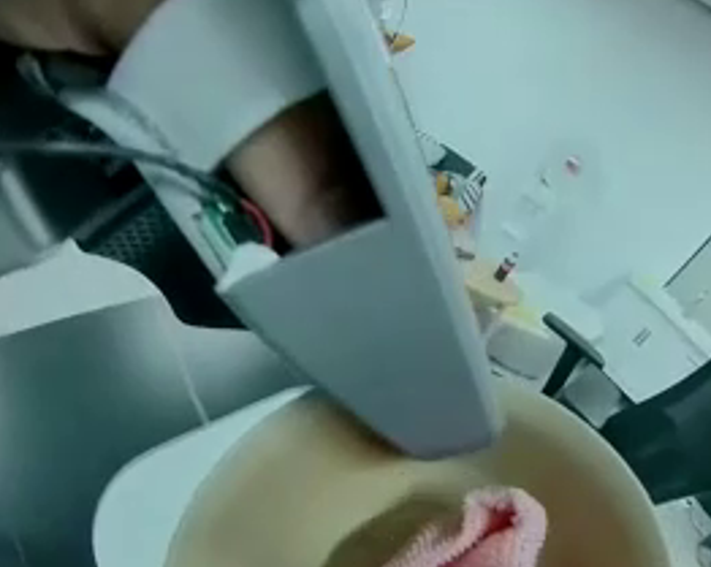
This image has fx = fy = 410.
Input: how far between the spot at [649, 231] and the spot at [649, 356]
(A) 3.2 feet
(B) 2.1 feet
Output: A
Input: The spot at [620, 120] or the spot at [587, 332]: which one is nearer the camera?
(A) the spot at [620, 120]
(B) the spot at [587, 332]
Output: B
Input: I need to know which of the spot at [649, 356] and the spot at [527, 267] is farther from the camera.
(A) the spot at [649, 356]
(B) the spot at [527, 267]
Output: B
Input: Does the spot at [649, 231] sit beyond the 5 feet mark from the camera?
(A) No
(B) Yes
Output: B
